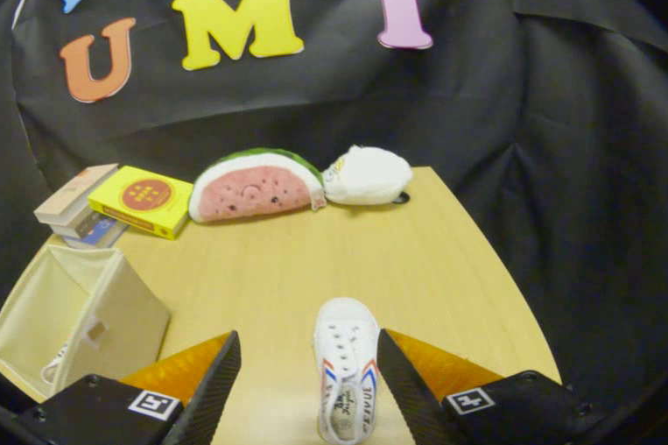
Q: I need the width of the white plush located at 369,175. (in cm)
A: Around 19.2 centimetres, I'd say.
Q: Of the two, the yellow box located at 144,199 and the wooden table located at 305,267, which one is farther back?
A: The yellow box is further away.
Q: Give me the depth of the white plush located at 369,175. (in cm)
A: 55.1 centimetres from the camera.
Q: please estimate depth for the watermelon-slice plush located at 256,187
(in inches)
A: It's 22.2 inches away.
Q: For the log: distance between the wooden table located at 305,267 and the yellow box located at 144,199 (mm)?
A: About 428 millimetres, straight-line.
